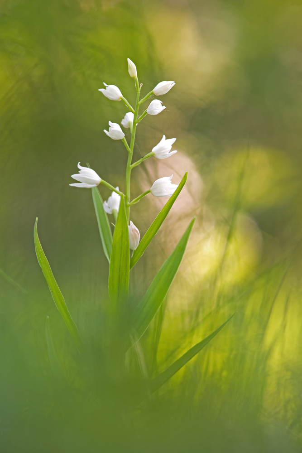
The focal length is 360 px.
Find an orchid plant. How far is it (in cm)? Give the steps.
Location: (129, 233)
Edges: (133, 63), (149, 389)
Size in the image = sqrt((149 - 133)^2 + (389 - 63)^2) = 326 px
Real size ≈ 19.4 cm
Distance = focal length * real size / size in the image = 360 * 19.4 / 326 = 21.4 cm
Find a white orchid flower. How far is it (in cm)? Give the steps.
Location: (86, 177)
Edges: (71, 175), (101, 180)
Size in the image = sqrt((101 - 71)^2 + (180 - 175)^2) = 30 px
Real size ≈ 1.9 cm
Distance = focal length * real size / size in the image = 360 * 1.9 / 30 = 22.8 cm
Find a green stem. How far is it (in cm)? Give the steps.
Location: (131, 151)
Edges: (127, 222), (137, 78)
Size in the image = sqrt((137 - 127)^2 + (222 - 78)^2) = 144 px
Real size ≈ 9.0 cm
Distance = focal length * real size / size in the image = 360 * 9.0 / 144 = 22.5 cm
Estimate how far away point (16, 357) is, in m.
0.128
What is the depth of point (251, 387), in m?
0.146
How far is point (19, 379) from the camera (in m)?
0.125
